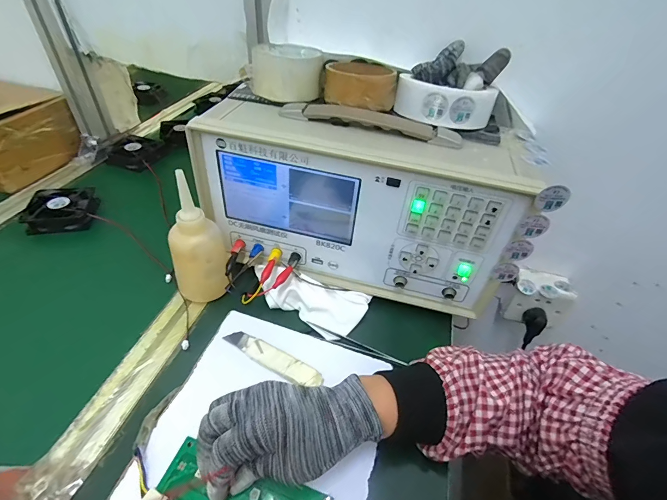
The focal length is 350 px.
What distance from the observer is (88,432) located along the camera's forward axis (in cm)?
31.4

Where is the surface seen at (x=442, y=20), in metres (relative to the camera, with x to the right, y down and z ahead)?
(0.135, -0.286, 0.433)

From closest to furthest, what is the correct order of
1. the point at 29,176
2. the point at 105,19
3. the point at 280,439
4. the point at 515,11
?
the point at 280,439, the point at 515,11, the point at 105,19, the point at 29,176

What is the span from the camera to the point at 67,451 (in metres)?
0.30

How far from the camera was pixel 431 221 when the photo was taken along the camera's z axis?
35.5cm

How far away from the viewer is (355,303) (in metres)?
0.43

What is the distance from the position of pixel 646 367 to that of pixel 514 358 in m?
0.47

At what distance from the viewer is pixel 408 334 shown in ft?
1.40

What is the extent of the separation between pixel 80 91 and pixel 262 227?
434 millimetres

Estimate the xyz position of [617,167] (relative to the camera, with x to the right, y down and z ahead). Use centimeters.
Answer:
(35.5, -10.3, 43.6)

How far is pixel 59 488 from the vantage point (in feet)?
0.91

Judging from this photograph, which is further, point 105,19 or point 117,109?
point 117,109

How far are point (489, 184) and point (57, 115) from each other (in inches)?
27.19

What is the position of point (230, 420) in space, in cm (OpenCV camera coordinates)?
(-7.7, 12.7, 25.9)

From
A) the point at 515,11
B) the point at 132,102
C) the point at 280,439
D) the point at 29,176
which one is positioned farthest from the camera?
the point at 132,102

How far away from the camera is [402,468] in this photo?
1.108 feet

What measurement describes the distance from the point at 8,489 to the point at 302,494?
23.4 centimetres

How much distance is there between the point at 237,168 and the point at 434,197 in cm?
21.0

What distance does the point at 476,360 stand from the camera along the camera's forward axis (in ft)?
1.06

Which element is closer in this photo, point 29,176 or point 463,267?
point 463,267

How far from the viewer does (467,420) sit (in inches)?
11.96

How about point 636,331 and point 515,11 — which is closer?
point 515,11

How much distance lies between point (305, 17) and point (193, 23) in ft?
0.53
